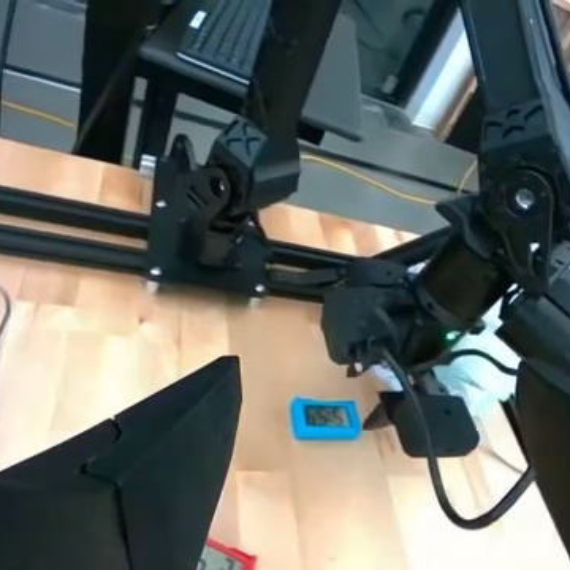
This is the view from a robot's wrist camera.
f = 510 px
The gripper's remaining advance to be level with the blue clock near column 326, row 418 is 31.5 cm.
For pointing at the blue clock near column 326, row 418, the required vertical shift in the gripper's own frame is down.
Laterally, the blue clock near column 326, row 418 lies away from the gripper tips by 1.4 cm to the left.
